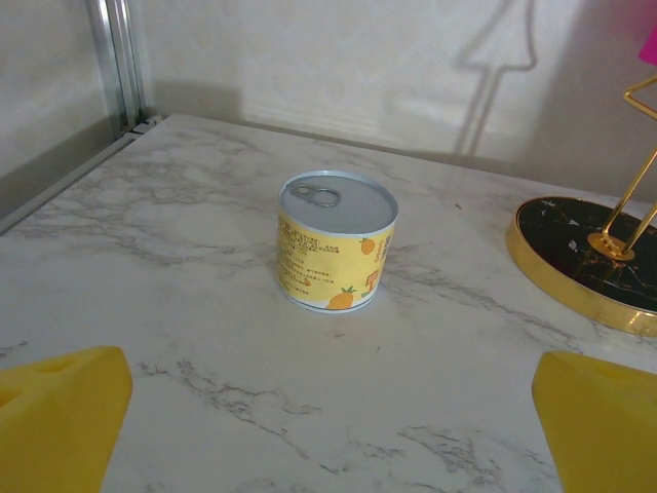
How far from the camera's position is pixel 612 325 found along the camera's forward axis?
10.97 inches

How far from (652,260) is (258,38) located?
1.397ft

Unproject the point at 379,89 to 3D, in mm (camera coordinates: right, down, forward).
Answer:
(58, -172, 445)

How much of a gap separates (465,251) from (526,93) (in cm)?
21.1

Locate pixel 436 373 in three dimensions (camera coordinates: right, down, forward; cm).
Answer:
(6.3, 7.4, 23.2)

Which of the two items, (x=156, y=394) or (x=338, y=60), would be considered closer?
(x=156, y=394)

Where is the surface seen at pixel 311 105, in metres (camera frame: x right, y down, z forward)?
(-0.018, -0.162, 0.468)

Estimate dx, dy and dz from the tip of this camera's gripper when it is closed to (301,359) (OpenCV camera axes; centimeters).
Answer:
(-1.6, 3.6, 13.3)

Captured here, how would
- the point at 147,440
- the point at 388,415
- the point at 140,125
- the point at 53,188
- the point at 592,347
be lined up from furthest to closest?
1. the point at 140,125
2. the point at 53,188
3. the point at 592,347
4. the point at 388,415
5. the point at 147,440

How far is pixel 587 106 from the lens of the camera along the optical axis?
1.367ft

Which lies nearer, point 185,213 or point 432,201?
point 185,213

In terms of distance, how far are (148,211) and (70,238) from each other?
0.192ft

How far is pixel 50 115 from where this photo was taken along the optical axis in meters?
0.398

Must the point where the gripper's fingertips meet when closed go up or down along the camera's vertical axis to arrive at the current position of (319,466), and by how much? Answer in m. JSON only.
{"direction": "down", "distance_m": 0.072}

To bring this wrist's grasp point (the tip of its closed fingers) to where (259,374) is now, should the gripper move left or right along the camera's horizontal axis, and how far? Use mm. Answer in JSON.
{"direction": "left", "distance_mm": 38}

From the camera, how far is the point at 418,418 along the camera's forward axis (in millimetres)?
208

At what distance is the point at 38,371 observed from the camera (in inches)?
3.10

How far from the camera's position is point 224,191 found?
35.6 centimetres

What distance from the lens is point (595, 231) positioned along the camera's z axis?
0.341 meters

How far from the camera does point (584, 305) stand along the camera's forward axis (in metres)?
0.283

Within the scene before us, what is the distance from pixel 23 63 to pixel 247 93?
21.3cm

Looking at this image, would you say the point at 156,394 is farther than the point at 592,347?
No

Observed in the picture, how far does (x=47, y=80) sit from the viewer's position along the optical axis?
1.262ft

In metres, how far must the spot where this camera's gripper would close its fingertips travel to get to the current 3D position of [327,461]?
0.115

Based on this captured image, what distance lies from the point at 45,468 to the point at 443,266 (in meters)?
0.279

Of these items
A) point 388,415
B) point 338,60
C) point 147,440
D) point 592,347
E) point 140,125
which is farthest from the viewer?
point 140,125

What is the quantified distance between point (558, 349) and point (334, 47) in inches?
13.98
